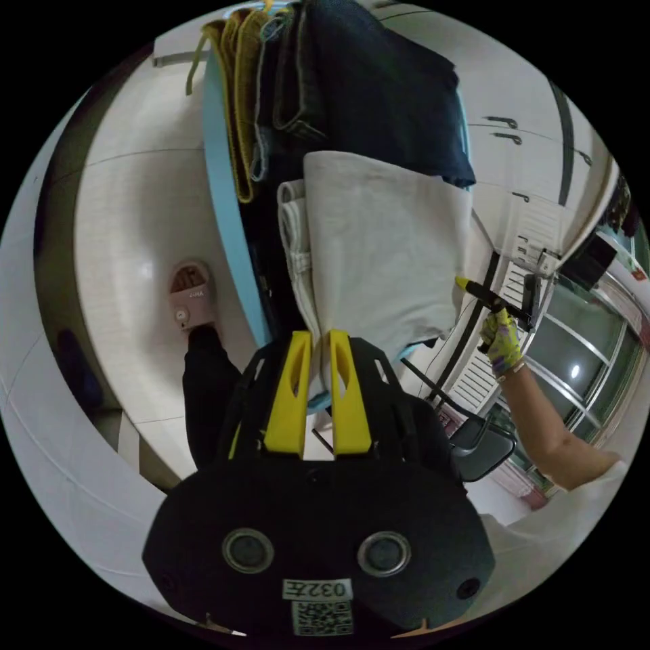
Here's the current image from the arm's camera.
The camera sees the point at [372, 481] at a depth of 4.5 cm.
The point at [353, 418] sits 7.0 cm from the camera.
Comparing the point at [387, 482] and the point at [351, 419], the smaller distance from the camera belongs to the point at [387, 482].
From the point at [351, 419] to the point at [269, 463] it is 3.5 cm.
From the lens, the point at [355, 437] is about 6.4 cm away.
